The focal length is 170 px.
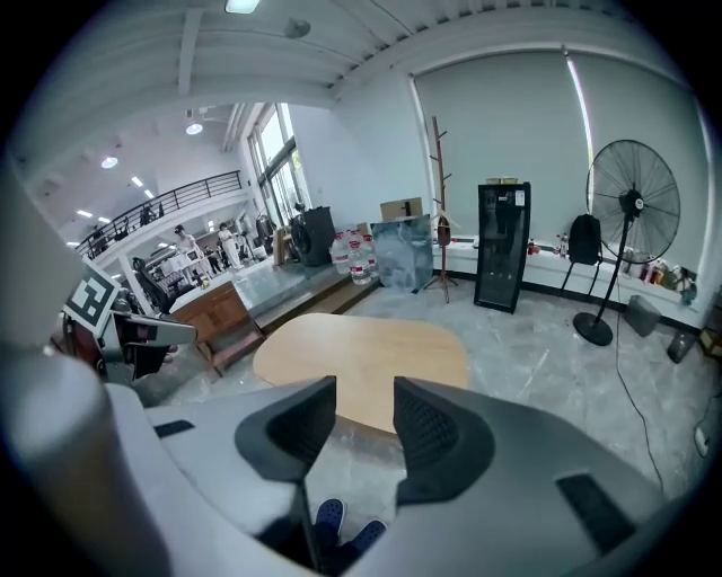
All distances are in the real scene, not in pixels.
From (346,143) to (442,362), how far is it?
2908 millimetres

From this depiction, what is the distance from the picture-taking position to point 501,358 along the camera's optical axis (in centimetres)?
92.8

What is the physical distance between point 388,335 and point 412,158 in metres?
2.023

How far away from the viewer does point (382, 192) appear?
82.91 inches

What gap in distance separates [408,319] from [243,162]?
7537 millimetres

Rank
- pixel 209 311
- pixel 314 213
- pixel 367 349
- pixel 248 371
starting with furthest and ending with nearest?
pixel 314 213 → pixel 248 371 → pixel 209 311 → pixel 367 349

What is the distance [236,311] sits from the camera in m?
1.329

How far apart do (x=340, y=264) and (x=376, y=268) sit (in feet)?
1.656

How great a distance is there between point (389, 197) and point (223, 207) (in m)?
6.904

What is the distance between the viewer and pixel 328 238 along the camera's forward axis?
265.6cm

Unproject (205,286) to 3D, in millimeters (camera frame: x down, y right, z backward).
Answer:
(-65, -1450, -1245)

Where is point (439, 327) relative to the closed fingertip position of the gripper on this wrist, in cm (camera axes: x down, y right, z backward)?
(10.1, 35.6, -62.7)

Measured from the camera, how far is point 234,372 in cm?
133.2

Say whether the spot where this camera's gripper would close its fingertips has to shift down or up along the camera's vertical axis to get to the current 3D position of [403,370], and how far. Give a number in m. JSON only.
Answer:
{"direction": "down", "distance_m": 0.228}

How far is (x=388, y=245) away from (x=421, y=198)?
2.340 ft

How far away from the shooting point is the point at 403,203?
193.1cm

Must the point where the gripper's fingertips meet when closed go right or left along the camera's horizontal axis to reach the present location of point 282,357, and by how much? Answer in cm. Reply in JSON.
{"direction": "left", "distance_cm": 38.9}

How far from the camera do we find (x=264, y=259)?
15.512ft

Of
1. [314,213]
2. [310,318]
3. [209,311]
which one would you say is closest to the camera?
[310,318]

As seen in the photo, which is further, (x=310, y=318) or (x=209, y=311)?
(x=209, y=311)

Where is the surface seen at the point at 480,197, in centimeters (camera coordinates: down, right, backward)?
(-73.3, 89.0, -104.6)

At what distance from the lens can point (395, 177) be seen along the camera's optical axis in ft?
6.200

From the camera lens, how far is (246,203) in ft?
18.625

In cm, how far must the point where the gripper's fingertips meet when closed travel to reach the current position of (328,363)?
64.5

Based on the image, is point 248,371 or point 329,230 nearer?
point 248,371

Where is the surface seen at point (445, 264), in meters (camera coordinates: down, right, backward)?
(-0.306, 0.849, -1.650)

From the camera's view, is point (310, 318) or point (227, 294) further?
point (227, 294)
